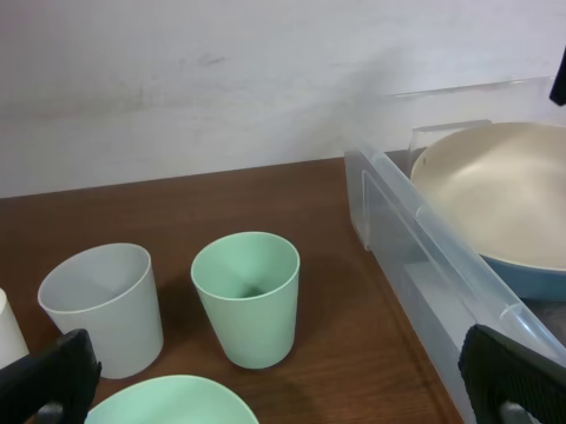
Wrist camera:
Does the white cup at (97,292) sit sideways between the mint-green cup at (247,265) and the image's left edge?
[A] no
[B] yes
[B] yes
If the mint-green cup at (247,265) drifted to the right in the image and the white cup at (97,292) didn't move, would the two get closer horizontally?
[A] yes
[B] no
[B] no
